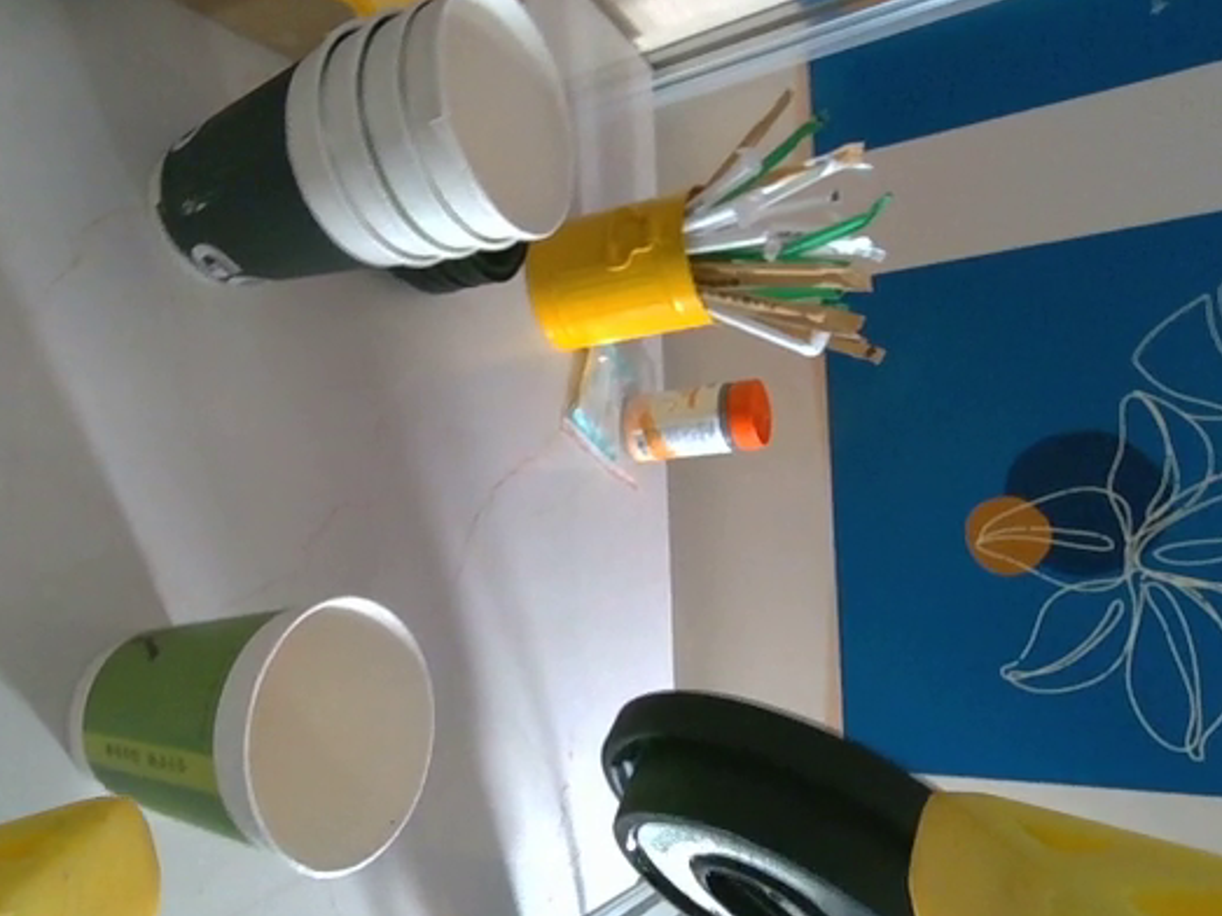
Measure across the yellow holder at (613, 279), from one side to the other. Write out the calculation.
Actual size ≈ 8.4 cm
Edges: (601, 212), (625, 338)
Size in the image = sqrt((625 - 601)^2 + (338 - 212)^2) = 128 px
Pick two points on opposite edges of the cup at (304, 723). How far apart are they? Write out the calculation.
Actual size ≈ 11.8 cm
Edges: (120, 647), (426, 774)
Size in the image = sqrt((426 - 120)^2 + (774 - 647)^2) = 331 px
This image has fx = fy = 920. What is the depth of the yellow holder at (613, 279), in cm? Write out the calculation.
Depth = focal length * actual size / size in the image = 920 * 8.4 / 128 = 60.4 cm
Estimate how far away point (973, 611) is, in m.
0.72
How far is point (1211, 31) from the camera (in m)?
0.67
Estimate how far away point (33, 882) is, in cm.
7.3
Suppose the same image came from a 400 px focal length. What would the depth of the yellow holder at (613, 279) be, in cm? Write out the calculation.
Depth = focal length * actual size / size in the image = 400 * 8.4 / 128 = 26.2 cm
